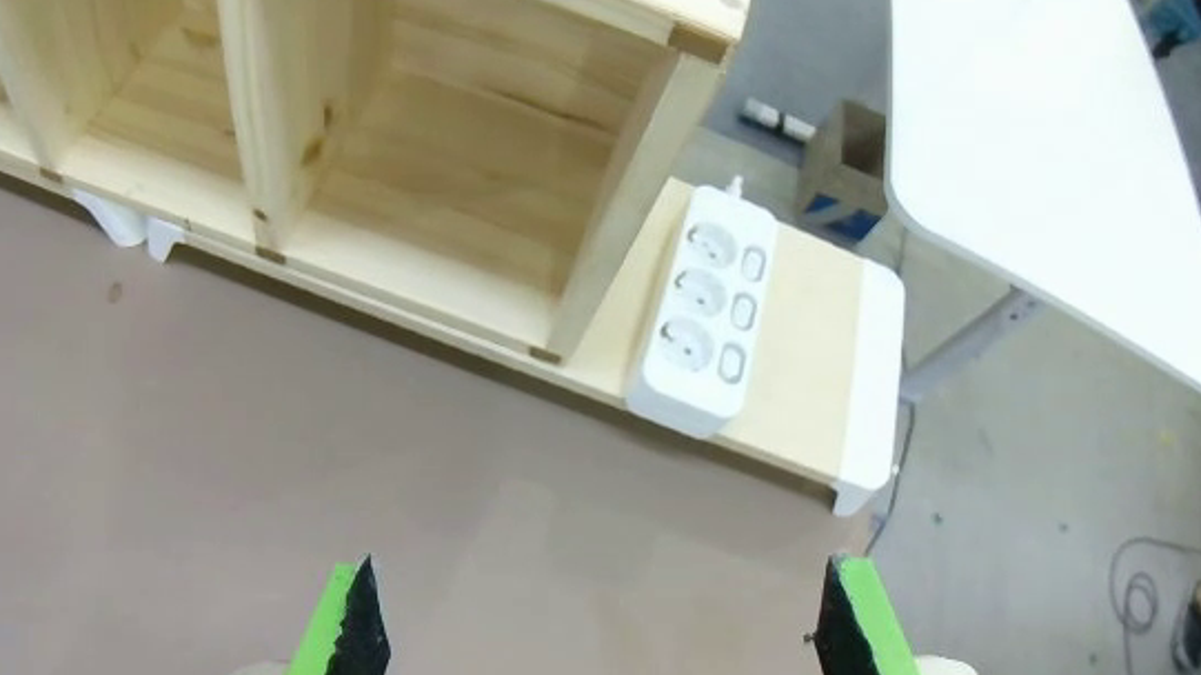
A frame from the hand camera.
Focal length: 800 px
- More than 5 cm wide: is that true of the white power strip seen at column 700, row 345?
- yep
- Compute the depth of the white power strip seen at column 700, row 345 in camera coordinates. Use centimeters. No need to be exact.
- roughly 50 cm
